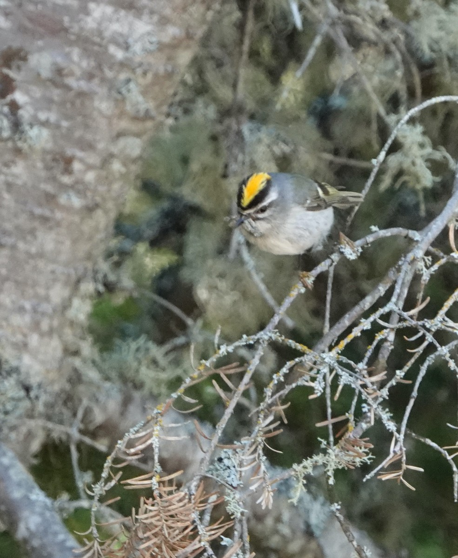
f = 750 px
The real-world width of the golden-crowned kinglet is close to 48 millimetres.
The distance from the camera to the golden-crowned kinglet is 457 millimetres.
